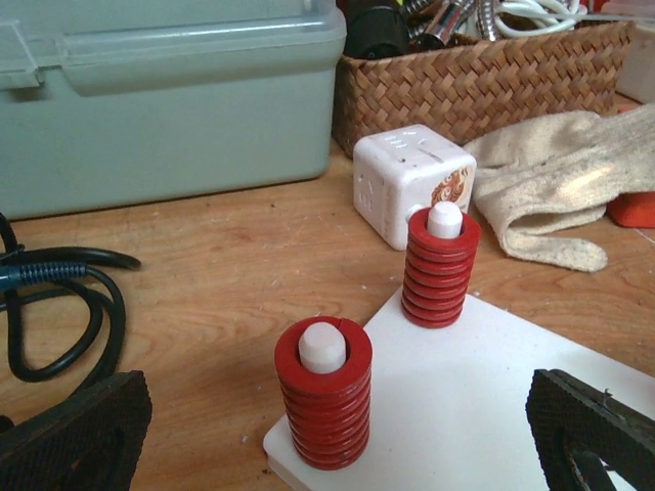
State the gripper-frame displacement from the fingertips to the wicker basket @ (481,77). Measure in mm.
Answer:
right: 113 millimetres, up: 60 millimetres, forward: 274 millimetres
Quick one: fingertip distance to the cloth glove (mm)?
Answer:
197 millimetres
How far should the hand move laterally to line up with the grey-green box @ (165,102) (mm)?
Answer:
left: 110 millimetres
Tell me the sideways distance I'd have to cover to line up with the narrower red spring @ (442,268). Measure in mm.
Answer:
right: 43 millimetres
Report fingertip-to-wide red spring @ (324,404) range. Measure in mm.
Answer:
23 millimetres
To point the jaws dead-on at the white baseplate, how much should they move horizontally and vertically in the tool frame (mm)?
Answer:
right: 58 millimetres, down: 55 millimetres
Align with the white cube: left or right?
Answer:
right
